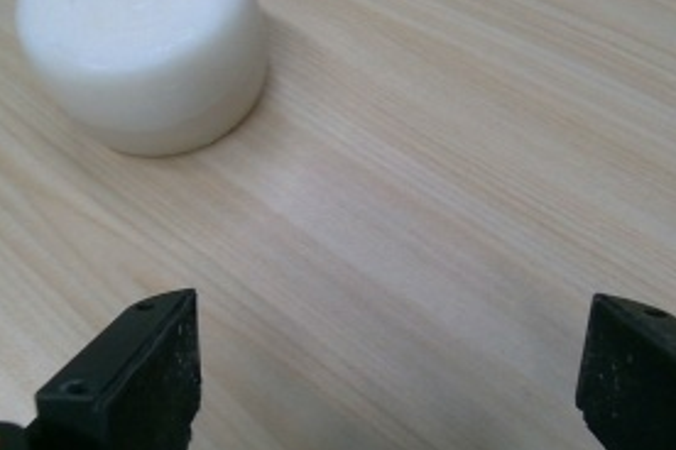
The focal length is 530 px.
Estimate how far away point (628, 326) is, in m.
0.082
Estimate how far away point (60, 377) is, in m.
0.067
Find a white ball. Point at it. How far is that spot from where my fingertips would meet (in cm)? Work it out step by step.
Where the fingertips would meet: pixel (379, 312), depth ~ 11.2 cm
White ball: pixel (145, 55), depth ~ 13.0 cm
Forward = object depth - fingertip depth = 13.0 - 11.2 = 1.8 cm
Right of the fingertips ~ -5.6 cm
Down from the fingertips ~ -6.2 cm
Total distance = sqrt(forward**2 + right**2 + down**2) = sqrt(1.8**2 + (-5.6)**2 + (-6.2)**2) = 8.5 cm
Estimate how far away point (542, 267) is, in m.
0.147
